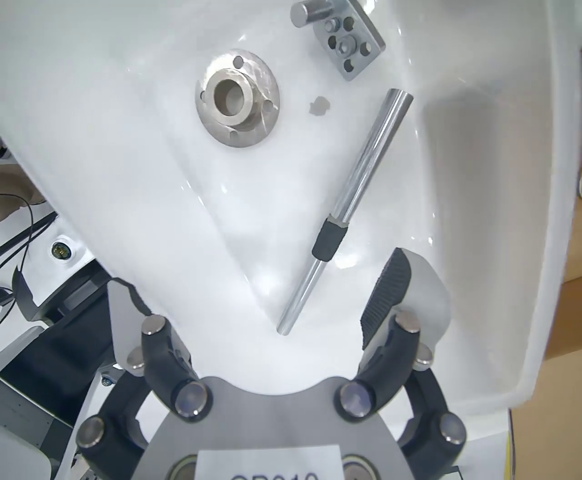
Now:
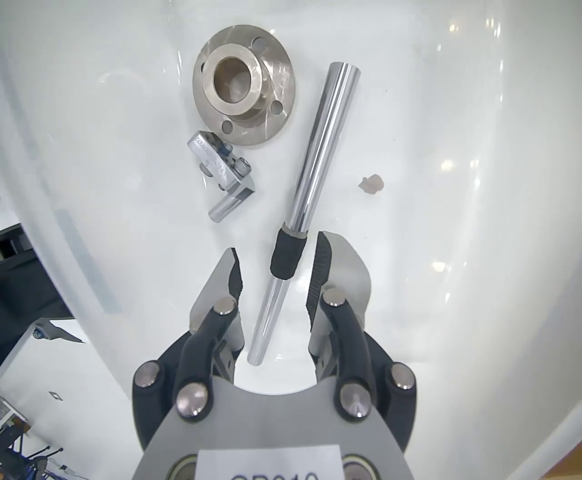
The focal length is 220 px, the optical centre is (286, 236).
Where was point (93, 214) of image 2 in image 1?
[107, 227]
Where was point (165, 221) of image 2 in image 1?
[165, 208]
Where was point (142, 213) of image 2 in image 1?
[144, 210]
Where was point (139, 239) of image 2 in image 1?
[151, 234]
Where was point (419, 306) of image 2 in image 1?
[416, 203]
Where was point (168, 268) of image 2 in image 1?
[184, 252]
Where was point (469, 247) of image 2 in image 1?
[438, 124]
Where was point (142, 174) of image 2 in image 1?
[132, 174]
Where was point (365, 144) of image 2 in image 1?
[300, 66]
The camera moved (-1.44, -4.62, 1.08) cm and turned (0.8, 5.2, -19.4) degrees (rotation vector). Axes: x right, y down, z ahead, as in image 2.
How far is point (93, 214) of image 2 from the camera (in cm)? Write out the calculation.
Same point in image 1: (107, 227)
Lens distortion: too large to triangulate
Estimated depth ≈ 17.3 cm
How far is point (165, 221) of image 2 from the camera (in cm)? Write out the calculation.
Same point in image 1: (165, 208)
Lens distortion: small
Corrected for the turn = (165, 208) rotated by (-0.8, -5.2, 19.4) degrees = (155, 166)
Disparity in y = 166 - 221 = -55 px
Pixels from centre = 166 - 236 = -70 px
Depth = (focal length * move down - pixels from centre * move ahead) / disparity = (220 * (-4.62) - (-70) * 1.08) / (-55) = (-1016.4 - (-75.6)) / (-55) = -940.8 / (-55) = 17.1 cm
